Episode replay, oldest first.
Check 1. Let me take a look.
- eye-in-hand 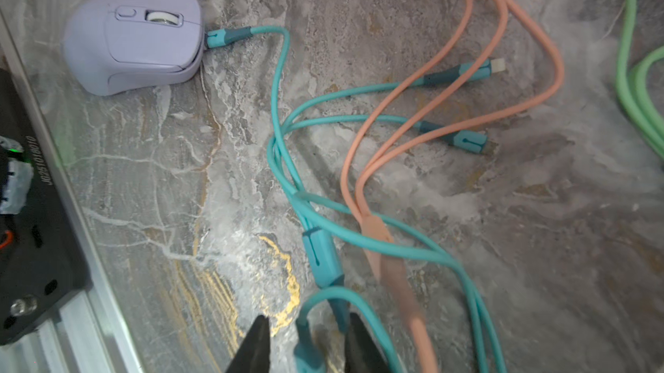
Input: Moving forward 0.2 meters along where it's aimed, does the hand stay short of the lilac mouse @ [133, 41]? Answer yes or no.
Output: no
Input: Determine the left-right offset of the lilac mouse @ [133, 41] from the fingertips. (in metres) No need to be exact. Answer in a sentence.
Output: Lining my fingers up with the lilac mouse @ [133, 41] takes a sideways move of 0.11 meters to the left.
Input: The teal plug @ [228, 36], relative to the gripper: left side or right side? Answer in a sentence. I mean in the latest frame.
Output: To grasp the teal plug @ [228, 36], the jaws have to slide left.
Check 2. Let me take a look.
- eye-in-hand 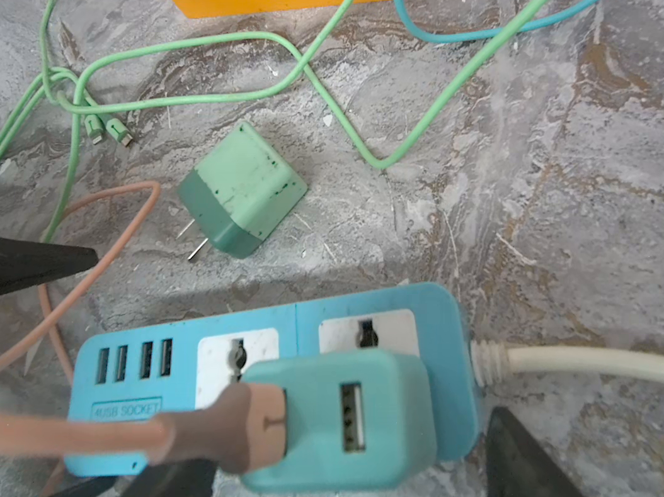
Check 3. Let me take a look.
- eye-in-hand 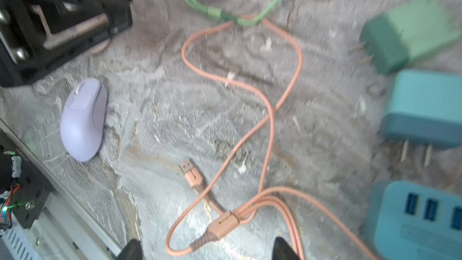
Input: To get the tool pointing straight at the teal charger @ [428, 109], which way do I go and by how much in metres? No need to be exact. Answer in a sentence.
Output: In the wrist camera view, aligning the jaws with the teal charger @ [428, 109] takes a move of 0.15 meters to the right and 0.03 meters up.
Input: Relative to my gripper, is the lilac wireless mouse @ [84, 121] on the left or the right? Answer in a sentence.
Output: In the photo, the lilac wireless mouse @ [84, 121] is found to the left of the gripper.
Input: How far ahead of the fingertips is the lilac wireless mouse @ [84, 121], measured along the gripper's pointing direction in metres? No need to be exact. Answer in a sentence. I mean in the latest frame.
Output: Counting only the direction the gripper points, the lilac wireless mouse @ [84, 121] is ahead of the jaw tips by 0.20 meters.
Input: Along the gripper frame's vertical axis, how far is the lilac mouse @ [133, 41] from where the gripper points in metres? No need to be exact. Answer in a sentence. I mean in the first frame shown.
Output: The end-effector-frame vertical offset from the gripper line to the lilac mouse @ [133, 41] comes out to 0.09 meters up.
